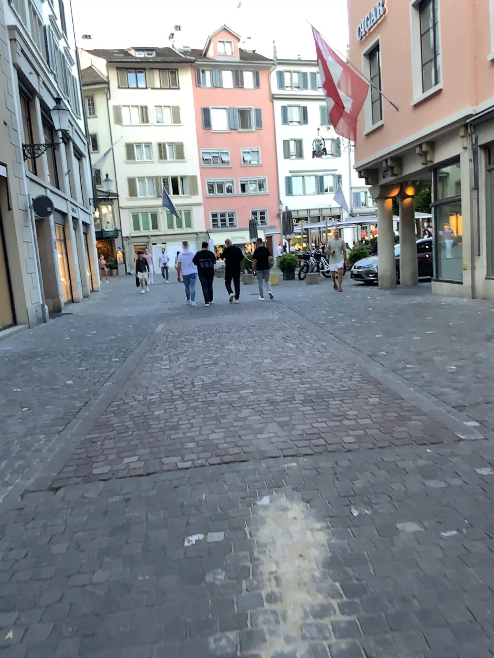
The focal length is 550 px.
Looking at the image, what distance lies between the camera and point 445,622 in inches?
70.2

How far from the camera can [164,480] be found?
3139 mm

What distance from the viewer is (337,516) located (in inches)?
99.7

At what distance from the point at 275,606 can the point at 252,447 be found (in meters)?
1.66

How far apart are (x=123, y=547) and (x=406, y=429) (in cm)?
205

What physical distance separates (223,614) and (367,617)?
0.49m

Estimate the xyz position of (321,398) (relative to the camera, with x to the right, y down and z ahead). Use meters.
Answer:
(0.63, 0.64, 4.60)

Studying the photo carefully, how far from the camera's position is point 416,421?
3.82 metres

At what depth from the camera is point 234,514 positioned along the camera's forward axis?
2.64 metres

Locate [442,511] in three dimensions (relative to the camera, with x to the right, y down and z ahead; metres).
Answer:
(0.90, 0.87, 2.50)

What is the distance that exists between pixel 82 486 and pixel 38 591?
1043mm

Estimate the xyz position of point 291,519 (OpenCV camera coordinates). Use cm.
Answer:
(21, 92, 254)

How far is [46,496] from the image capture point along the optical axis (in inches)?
124

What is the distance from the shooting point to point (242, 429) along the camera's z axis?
3961mm

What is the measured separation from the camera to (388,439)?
351 cm

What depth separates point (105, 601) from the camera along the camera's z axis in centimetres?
207
